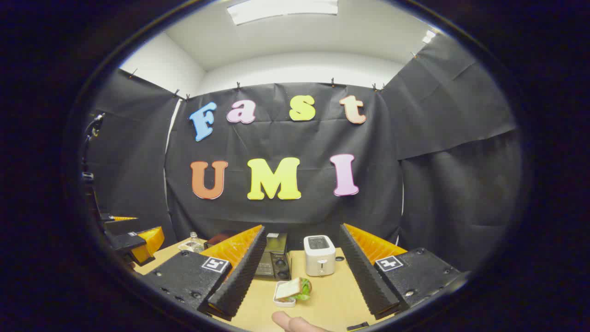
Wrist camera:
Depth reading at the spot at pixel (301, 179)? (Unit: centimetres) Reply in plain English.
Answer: It's about 94.1 cm away.
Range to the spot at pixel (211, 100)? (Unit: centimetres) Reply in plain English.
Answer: It's 99.8 cm away.
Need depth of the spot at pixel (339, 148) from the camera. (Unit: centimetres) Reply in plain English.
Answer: 96.1 cm, roughly.
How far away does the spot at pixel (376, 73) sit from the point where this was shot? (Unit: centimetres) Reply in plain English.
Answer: The camera is 141.4 cm from the spot at pixel (376, 73).
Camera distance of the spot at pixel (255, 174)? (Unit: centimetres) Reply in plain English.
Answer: Depth: 95.6 cm.
